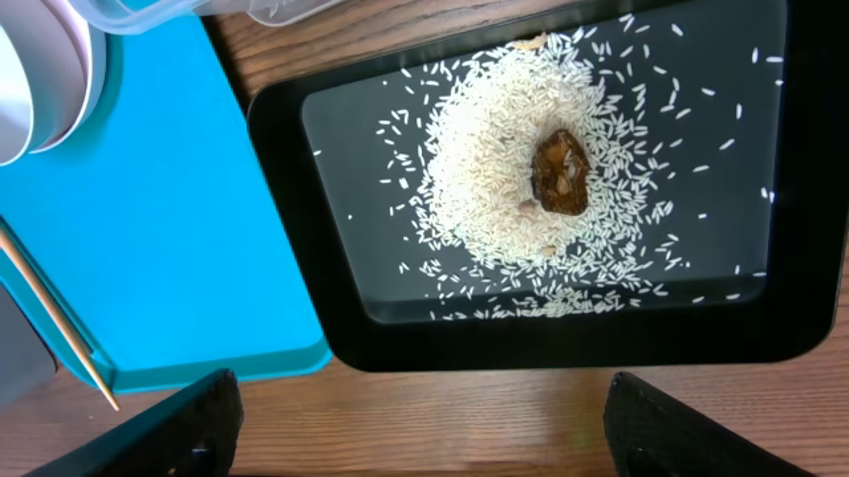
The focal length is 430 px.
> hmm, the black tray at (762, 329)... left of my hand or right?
right
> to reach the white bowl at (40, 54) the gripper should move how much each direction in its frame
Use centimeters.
left by 21.5 centimeters, up by 6.5 centimeters, forward by 18.8 centimeters
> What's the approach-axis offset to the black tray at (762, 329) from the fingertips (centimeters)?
12.2 centimeters
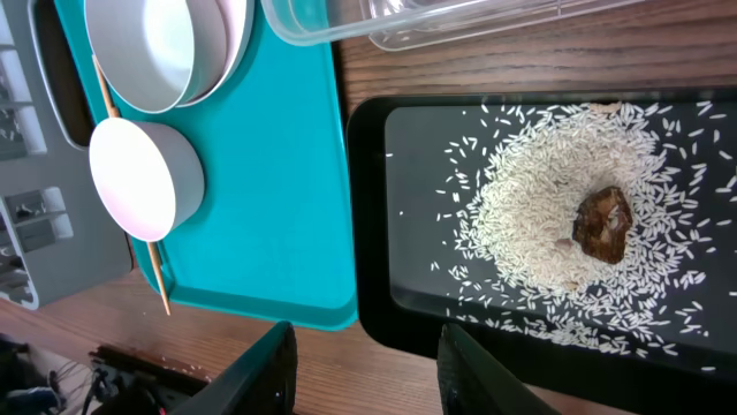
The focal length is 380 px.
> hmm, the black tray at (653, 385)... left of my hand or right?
right
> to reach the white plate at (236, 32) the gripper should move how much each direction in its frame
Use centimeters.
left by 10.2 centimeters, up by 7.4 centimeters, forward by 24.8 centimeters
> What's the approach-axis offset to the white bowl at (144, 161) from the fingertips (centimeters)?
26.8 centimeters
